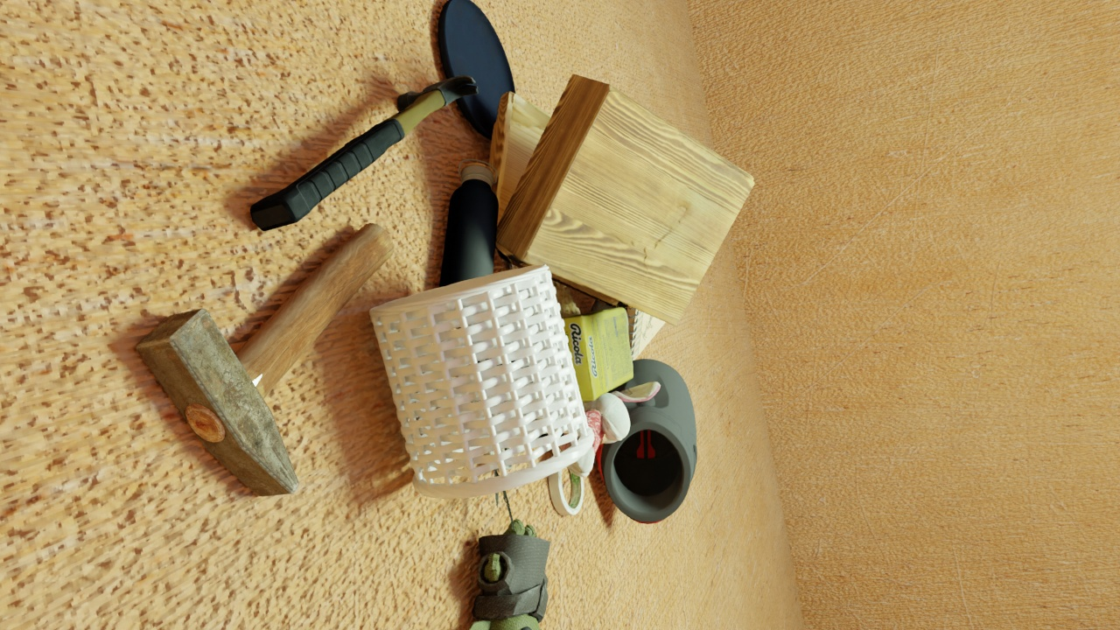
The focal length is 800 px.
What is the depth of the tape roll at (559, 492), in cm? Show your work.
Edge pixels: (561, 472), (561, 516)
Physical size parallel to the image plane ~ 6.4 cm
Size in pixels = 516 - 472 = 44 px
Distance from the camera = focal length * physical size / size in pixels = 800 * 6.4 / 44 = 116.4 cm
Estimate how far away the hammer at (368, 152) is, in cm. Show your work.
Edge pixels: (254, 225), (464, 76)
Physical size parallel to the image plane ~ 25.2 cm
Size in pixels = sqrt((464 - 254)**2 + (225 - 76)**2) = 257 px
Distance from the camera = focal length * physical size / size in pixels = 800 * 25.2 / 257 = 78.4 cm
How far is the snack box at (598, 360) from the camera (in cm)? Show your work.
Edge pixels: (576, 315), (594, 400)
Physical size parallel to the image plane ~ 12.8 cm
Size in pixels = sqrt((594 - 576)**2 + (400 - 315)**2) = 87 px
Distance from the camera = focal length * physical size / size in pixels = 800 * 12.8 / 87 = 117.7 cm
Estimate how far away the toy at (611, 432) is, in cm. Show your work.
Edge pixels: (658, 382), (570, 472)
Physical size parallel to the image plane ~ 18.6 cm
Size in pixels = sqrt((658 - 570)**2 + (472 - 382)**2) = 126 px
Distance from the camera = focal length * physical size / size in pixels = 800 * 18.6 / 126 = 118.1 cm
